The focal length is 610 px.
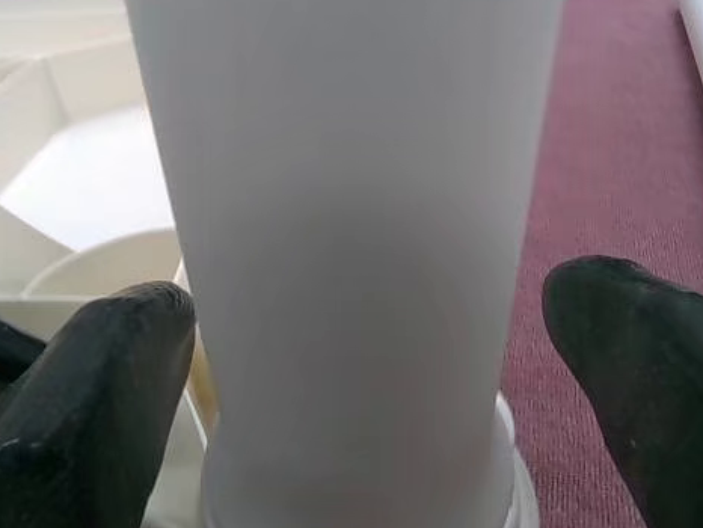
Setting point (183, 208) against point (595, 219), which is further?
point (595, 219)

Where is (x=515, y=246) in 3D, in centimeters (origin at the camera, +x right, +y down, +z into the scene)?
(1.8, -0.2, 6.9)

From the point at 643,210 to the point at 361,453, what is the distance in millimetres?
184

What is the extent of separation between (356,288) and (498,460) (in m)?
0.043

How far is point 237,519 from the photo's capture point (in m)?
0.092

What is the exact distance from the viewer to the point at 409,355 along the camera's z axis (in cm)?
7.0

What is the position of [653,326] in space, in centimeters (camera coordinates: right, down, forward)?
(3.7, 0.8, 7.6)

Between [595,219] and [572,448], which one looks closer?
[572,448]

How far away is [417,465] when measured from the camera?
0.257ft

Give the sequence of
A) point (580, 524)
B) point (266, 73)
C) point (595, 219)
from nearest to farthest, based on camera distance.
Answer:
point (266, 73)
point (580, 524)
point (595, 219)

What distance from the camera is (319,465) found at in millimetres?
79

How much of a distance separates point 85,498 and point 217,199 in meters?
0.034

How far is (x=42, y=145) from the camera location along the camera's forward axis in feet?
0.900

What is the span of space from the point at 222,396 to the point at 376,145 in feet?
0.147

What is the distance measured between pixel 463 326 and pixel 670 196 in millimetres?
193

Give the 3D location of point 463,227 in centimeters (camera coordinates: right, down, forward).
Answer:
(1.1, -0.4, 6.2)

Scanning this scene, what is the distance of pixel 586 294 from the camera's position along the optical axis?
9.4 cm

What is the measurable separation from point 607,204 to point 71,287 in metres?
0.182

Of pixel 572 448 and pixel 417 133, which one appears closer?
pixel 417 133

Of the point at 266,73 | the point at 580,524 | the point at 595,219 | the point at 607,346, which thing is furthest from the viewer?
the point at 595,219

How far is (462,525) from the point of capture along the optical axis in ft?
0.284

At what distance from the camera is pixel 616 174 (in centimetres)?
24.4

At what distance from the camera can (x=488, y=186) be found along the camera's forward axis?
6.1 centimetres
